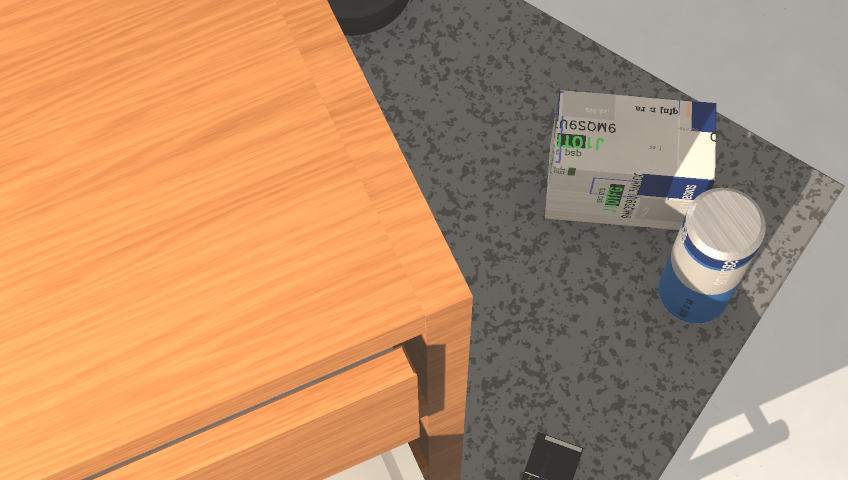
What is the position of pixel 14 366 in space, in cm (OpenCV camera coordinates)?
(-13.6, 4.2, 47.6)

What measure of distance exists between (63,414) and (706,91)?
1499 mm

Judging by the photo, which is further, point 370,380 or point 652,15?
point 652,15

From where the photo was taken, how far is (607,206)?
41.83 inches

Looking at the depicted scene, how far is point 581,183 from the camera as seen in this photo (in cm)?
103.0

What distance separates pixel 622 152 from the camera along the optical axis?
101.4 centimetres

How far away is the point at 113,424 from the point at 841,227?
146.3cm

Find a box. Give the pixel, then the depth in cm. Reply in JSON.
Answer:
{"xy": [629, 159], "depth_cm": 101.2}

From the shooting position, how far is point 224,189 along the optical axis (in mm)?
500

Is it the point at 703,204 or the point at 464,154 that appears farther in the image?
the point at 464,154

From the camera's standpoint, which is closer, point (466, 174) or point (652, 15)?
point (466, 174)

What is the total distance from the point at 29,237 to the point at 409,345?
0.152m

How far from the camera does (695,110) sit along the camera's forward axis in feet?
3.367

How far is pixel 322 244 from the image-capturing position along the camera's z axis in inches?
19.37

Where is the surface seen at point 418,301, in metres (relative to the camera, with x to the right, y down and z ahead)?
(-0.002, 0.021, 0.484)

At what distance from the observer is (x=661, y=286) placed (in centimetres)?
105.4

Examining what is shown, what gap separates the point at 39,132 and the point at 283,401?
0.131 m

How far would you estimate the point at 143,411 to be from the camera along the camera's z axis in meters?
0.470
